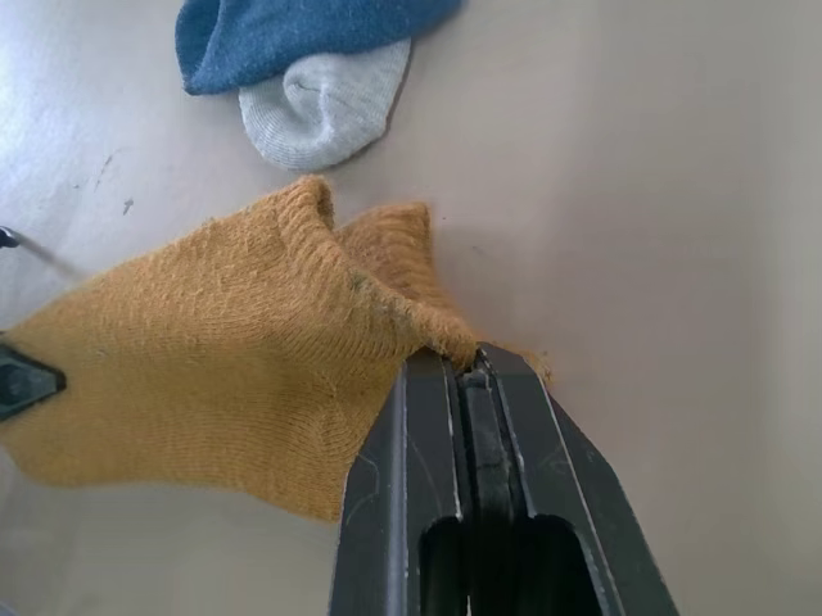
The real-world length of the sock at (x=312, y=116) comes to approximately 7 cm.
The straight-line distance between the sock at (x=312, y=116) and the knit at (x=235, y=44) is 6 cm.
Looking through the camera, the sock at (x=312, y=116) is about 20 cm away.
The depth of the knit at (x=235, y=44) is 22 cm.
